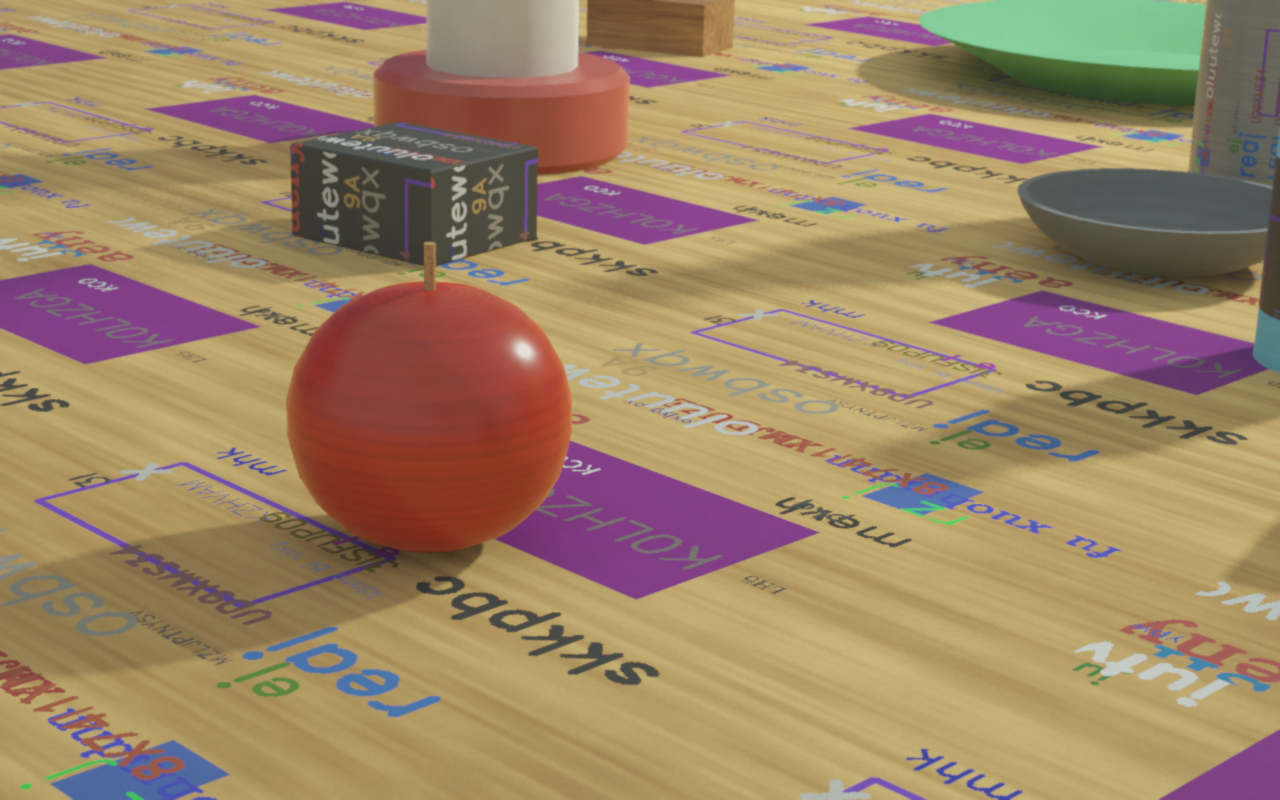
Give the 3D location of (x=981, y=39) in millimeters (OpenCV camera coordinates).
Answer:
(176, -186, 1142)

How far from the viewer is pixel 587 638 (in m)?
0.45

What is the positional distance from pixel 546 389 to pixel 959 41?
24.81 inches

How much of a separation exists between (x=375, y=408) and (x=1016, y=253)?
35.9cm

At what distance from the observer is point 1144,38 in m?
1.18

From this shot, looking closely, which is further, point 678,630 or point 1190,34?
point 1190,34

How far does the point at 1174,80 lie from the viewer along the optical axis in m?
1.01

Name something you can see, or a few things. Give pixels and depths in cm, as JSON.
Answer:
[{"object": "plate", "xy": [1084, 40], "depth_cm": 117.8}, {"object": "bowl", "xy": [1153, 210], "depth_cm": 78.6}]

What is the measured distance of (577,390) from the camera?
600 mm

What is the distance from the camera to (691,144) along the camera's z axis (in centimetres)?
92.3

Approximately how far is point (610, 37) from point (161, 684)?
0.78 metres

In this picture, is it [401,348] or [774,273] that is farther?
[774,273]

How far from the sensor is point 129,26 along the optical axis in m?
1.19

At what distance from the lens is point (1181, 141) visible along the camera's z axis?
0.96 meters

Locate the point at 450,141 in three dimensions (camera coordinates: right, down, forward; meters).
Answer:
(-0.065, -0.088, 0.754)

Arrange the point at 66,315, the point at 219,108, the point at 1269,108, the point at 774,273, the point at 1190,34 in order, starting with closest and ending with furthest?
the point at 66,315 < the point at 774,273 < the point at 1269,108 < the point at 219,108 < the point at 1190,34

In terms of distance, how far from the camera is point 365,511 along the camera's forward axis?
0.46 meters

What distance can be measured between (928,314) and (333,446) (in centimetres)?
27.2
